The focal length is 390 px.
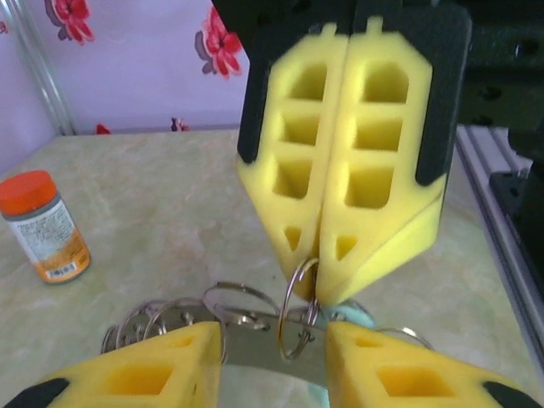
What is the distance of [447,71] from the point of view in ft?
0.271

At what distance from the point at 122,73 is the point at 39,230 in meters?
0.450

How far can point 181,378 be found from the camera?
0.215ft

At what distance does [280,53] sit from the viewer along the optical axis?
98mm

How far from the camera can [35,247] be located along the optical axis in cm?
37.0

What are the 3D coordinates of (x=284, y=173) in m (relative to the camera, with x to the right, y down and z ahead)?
(0.003, -0.008, 0.101)

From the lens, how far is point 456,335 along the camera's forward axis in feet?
0.979

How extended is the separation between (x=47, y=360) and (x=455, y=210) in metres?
0.416

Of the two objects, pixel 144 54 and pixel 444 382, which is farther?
pixel 144 54

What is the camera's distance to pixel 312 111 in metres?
0.094

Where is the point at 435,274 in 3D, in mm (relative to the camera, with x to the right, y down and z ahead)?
(146, 63, 350)

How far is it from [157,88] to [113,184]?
9.63 inches

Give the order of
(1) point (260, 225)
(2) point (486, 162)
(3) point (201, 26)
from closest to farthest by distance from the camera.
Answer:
(1) point (260, 225) < (2) point (486, 162) < (3) point (201, 26)

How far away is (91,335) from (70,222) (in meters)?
0.116

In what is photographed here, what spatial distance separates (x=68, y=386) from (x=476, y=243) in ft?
1.271

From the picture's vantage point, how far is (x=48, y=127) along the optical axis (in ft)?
2.502

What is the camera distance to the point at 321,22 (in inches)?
3.76

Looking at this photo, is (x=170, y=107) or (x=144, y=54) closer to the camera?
(x=144, y=54)

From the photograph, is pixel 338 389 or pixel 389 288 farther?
pixel 389 288

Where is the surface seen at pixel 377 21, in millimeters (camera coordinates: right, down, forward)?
(24, -42, 89)

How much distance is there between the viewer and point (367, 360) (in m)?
0.072

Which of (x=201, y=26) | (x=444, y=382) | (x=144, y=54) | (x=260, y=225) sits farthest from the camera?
(x=144, y=54)

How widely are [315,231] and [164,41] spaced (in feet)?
2.213
